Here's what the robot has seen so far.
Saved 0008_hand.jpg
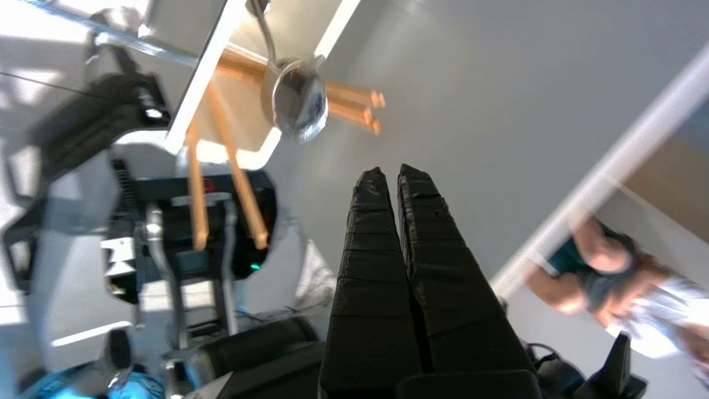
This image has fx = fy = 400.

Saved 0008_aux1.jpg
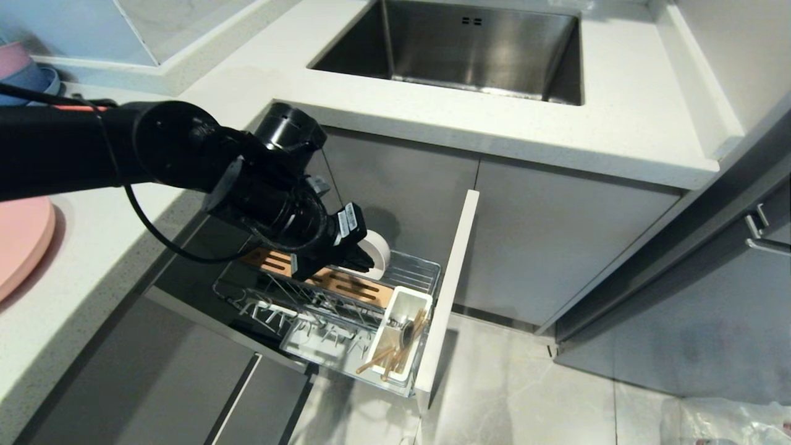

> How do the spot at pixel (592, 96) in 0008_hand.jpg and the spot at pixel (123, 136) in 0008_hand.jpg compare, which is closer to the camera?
The spot at pixel (592, 96) in 0008_hand.jpg
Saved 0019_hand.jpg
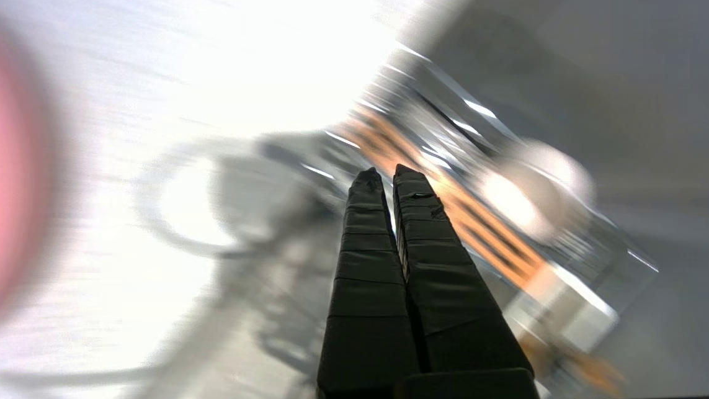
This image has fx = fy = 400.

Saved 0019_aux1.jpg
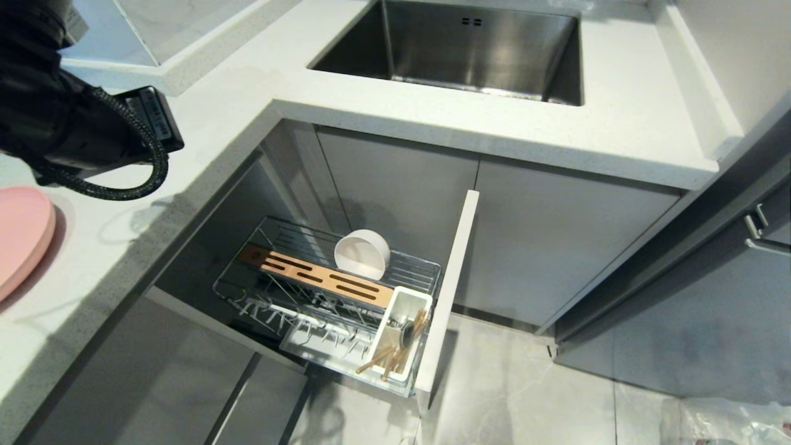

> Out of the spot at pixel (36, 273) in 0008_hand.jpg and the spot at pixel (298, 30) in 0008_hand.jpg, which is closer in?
The spot at pixel (298, 30) in 0008_hand.jpg
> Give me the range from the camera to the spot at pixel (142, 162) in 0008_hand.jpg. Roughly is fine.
645 millimeters
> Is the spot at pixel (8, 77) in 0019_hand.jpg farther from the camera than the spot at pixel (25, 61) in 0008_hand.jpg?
No
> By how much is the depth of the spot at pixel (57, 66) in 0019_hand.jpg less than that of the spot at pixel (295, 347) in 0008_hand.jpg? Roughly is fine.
338 millimeters
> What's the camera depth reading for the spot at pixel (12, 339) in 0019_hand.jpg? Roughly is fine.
211 millimeters
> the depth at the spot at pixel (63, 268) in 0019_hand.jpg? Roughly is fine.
207 millimeters
